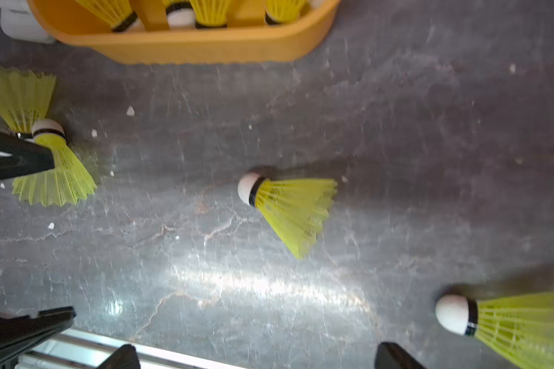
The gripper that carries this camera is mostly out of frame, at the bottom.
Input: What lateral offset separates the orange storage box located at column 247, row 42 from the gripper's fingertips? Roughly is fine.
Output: left 8mm
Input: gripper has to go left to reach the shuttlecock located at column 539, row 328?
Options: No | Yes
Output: No
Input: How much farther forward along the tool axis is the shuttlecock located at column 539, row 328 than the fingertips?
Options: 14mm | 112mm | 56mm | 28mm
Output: 56mm
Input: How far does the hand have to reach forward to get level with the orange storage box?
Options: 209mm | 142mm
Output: 142mm
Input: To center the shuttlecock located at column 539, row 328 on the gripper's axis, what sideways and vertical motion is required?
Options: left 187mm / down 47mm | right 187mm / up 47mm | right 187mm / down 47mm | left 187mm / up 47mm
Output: right 187mm / down 47mm
